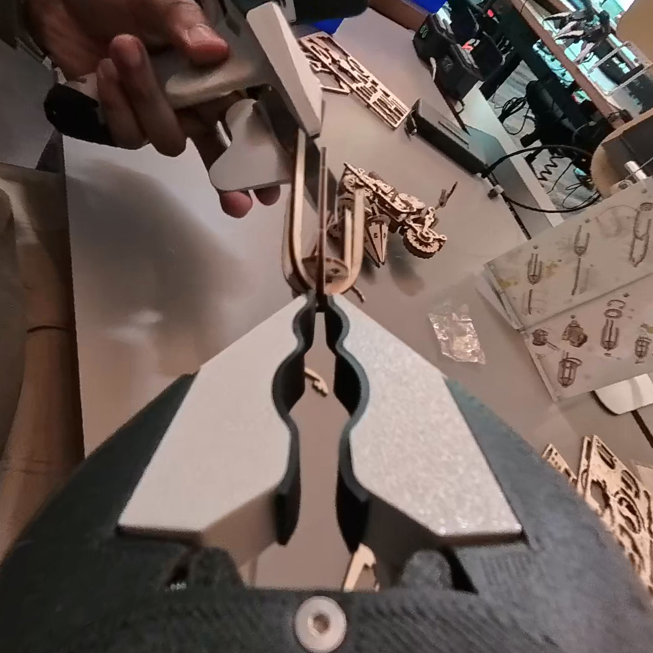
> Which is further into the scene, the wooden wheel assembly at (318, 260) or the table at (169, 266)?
table
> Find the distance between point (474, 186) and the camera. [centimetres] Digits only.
61.7
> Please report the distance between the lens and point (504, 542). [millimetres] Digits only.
63
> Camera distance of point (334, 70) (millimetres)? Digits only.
550
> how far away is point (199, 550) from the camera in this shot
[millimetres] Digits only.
62
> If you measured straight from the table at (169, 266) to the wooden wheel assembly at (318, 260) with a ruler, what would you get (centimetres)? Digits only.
16.5
